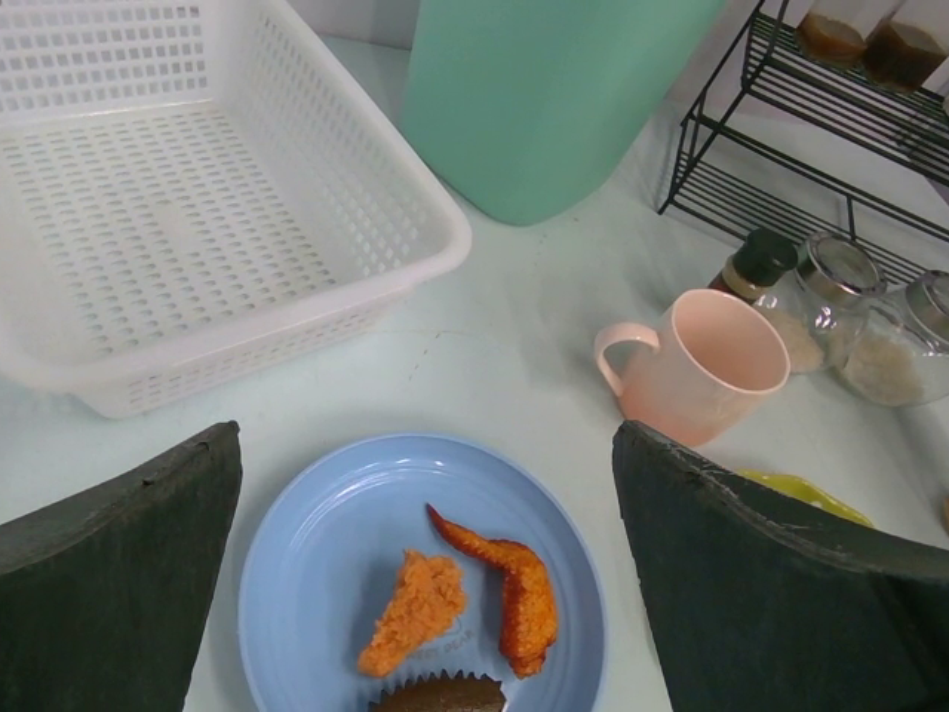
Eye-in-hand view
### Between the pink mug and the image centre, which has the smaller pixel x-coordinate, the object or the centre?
the centre

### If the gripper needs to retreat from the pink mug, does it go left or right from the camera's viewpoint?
left

